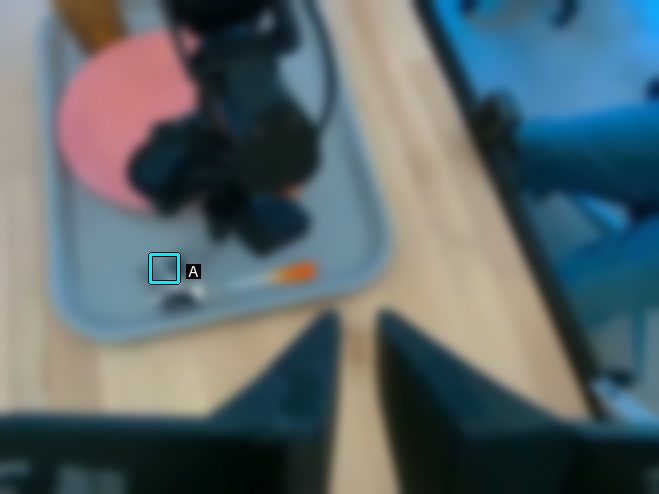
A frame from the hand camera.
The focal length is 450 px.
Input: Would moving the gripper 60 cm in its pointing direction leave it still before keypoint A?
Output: No
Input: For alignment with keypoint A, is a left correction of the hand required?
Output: Yes
